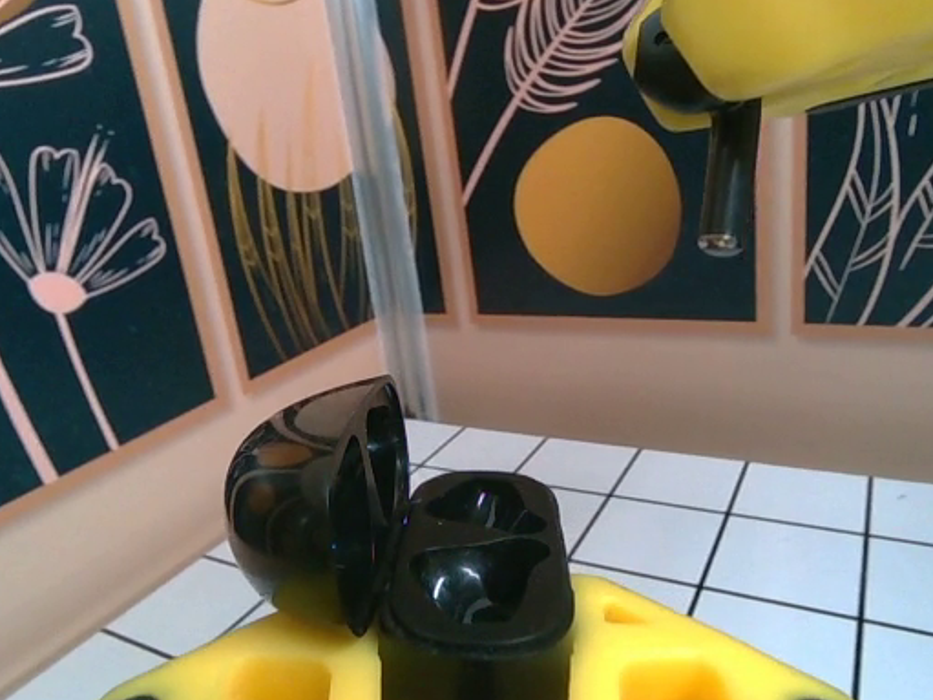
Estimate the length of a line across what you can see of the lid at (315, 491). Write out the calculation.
Real size ≈ 2.2 cm
Opposite edges: (228, 469), (402, 513)
Size in pixels = sqrt((402 - 228)^2 + (513 - 469)^2) = 179 px
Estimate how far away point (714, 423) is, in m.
0.742
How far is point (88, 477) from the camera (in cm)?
56.8
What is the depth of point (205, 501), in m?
0.667
